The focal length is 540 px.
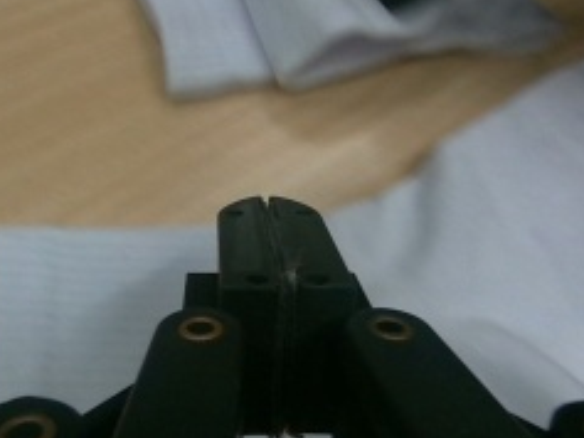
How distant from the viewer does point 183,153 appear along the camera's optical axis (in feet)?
0.546

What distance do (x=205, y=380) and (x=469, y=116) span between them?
0.153m

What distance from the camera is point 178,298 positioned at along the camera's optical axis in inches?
5.46

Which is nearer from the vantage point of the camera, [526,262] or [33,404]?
[33,404]

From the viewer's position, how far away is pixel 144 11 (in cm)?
19.6

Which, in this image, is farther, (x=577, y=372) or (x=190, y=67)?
(x=190, y=67)

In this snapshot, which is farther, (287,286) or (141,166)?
(141,166)

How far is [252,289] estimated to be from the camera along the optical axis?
0.077m

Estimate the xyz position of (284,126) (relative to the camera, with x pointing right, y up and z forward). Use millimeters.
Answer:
(-3, 30, 177)

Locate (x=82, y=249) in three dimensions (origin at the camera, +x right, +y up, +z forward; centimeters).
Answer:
(-5.8, -0.8, 14.1)

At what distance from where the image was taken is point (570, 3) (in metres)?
0.223

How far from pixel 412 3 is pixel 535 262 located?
9.1cm

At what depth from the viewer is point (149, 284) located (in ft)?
0.458

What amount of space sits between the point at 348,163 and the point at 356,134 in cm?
1.2

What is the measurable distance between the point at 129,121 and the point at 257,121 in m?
0.042

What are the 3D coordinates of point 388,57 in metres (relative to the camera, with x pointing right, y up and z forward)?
(0.033, 0.056, 0.194)

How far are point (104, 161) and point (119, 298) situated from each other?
4.9cm

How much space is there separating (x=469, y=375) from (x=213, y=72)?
141mm

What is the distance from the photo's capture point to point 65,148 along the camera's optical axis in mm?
162

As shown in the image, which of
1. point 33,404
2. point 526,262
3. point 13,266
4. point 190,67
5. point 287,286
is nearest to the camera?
point 33,404

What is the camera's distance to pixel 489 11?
21.6 centimetres

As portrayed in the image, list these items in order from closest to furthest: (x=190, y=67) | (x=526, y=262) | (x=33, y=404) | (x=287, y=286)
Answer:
1. (x=33, y=404)
2. (x=287, y=286)
3. (x=526, y=262)
4. (x=190, y=67)

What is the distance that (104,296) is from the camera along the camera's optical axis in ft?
0.446
